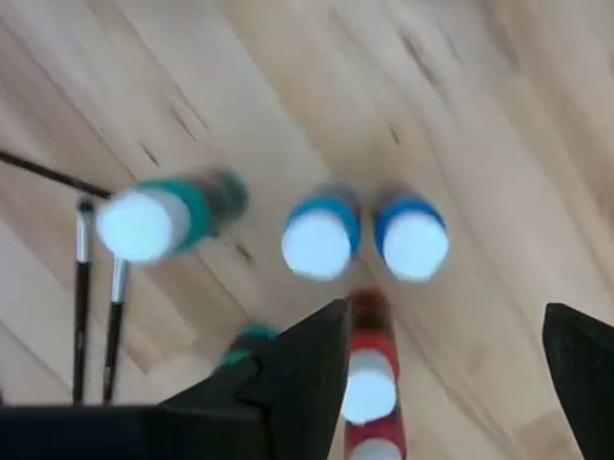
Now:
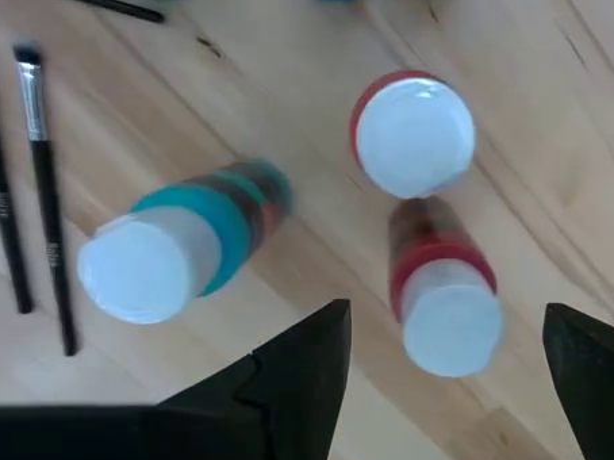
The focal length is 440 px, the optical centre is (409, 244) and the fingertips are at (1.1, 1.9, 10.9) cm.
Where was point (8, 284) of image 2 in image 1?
[68, 391]
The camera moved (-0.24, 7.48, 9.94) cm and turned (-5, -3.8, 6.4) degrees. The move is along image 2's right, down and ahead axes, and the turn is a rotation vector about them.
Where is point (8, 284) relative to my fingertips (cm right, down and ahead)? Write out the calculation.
Match in image 1: (68, 391)
Lens distortion: small
Corrected for the turn = (68, 391) rotated by (5, 3.8, -6.4) degrees = (136, 376)
Parallax in x = 136 - 8 = 128 px
Pixels from centre = 136 - 409 = -273 px
Depth = (focal length × move right - pixels from centre × move ahead) / parallax = (440 × (-0.24) - (-273) × 9.94) / 128 = (-105.6 - (-2713.62)) / 128 = 2608.02 / 128 = 20.4 cm
Right of the camera ≈ -18.9 cm
Down from the camera ≈ 1.9 cm
Offset = (right, down, depth) - fingertips = (-18.9, 1.9, 20.4) - (1.1, 1.9, 10.9) = (-20.0, 0.0, 9.5) cm
Between the fingers? no
